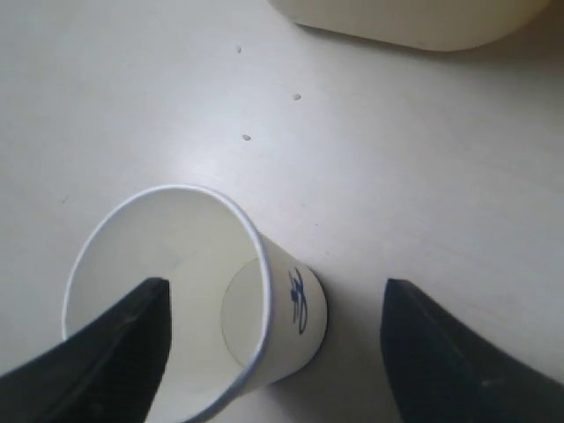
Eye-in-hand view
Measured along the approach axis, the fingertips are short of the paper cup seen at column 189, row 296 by 65 mm.
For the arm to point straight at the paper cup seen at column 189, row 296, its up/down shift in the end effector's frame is 39 mm down.
